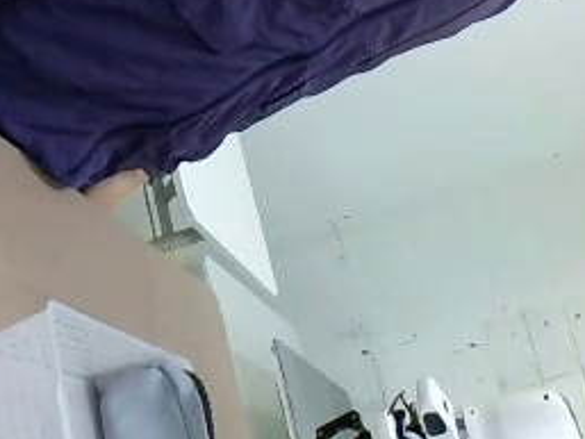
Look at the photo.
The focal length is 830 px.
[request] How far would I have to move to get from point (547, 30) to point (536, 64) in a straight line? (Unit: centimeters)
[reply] That's roughly 19.7 centimeters.
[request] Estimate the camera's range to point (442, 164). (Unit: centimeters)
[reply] 353.1 centimeters or so.
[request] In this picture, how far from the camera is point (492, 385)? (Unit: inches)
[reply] Approximately 135.9 inches.
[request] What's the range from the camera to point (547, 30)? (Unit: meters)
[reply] 2.811 meters.
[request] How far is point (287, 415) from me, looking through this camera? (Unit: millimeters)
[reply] Estimated at 1890 millimeters.
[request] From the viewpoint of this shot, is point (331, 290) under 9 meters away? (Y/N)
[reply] Y
